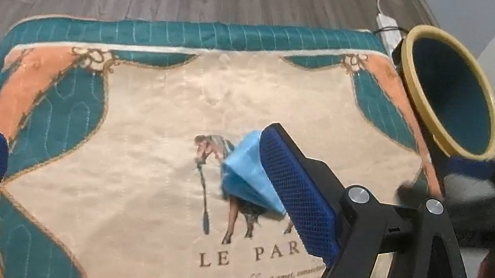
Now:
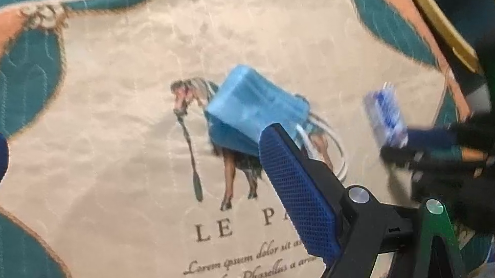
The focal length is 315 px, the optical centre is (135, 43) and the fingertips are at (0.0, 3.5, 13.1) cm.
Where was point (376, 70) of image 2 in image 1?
[362, 147]
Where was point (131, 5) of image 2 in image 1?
[170, 64]
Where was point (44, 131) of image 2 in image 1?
[81, 159]
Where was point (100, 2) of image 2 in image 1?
[144, 57]
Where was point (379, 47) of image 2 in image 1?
[368, 128]
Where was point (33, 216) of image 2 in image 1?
[63, 229]
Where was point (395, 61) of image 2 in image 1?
[380, 141]
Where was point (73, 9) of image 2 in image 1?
[120, 58]
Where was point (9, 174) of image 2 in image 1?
[45, 190]
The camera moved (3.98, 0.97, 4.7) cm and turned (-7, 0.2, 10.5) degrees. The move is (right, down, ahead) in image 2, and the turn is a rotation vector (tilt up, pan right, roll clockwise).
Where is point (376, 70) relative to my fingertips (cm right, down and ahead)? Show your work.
Match in image 1: (362, 147)
Lens distortion: too large to triangulate
Depth by eye ≈ 22.8 cm
Right of the camera ≈ 22.2 cm
Down from the camera ≈ 2.5 cm
From the fingertips = (right, down, depth) − fingertips = (22.2, 2.5, 22.8) − (0.0, 3.5, 13.1) = (22.2, -1.0, 9.7) cm
Would closing now pinch that exact spot? no
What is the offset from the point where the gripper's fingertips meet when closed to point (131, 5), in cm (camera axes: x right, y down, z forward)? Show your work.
Match in image 1: (170, 64)
Lens distortion: small
Without the rotation = (170, 64) rotated by (7, -0.2, -10.5) degrees = (169, 19)
Shift in x = 169 − 131 = 38 px
Pixels from centre = 169 − 135 = 34 px
Depth = (focal length × move right − pixels from centre × move ahead) / shift = (315 × 3.98 − 34 × 4.7) / 38 = (1253.7 − 159.8) / 38 = 1093.9 / 38 = 28.8 cm
Right of the camera = (x − centre x) × depth / focal length = (131 − 135) × 28.8 / 315 = -0.4 cm
Down from the camera = (y − centre y) × depth / focal length = (5 − 43) × 28.8 / 315 = -3.5 cm
From the fingertips = (right, down, depth) − fingertips = (-0.4, -3.5, 28.8) − (0.0, 3.5, 13.1) = (-0.4, -7.0, 15.7) cm
Would closing now pinch that exact spot? no
